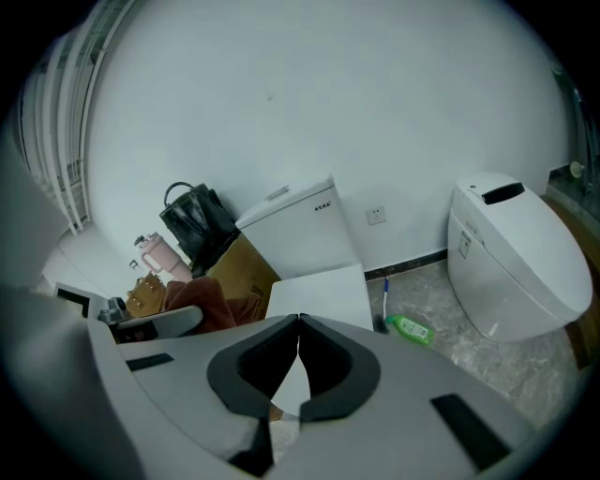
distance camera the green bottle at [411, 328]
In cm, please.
49.3

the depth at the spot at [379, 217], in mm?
592

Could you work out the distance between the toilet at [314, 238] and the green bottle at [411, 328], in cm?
61.5

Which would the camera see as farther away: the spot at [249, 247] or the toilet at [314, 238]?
spot at [249, 247]

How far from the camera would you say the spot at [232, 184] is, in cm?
59.1

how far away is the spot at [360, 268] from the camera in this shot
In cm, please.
43.7

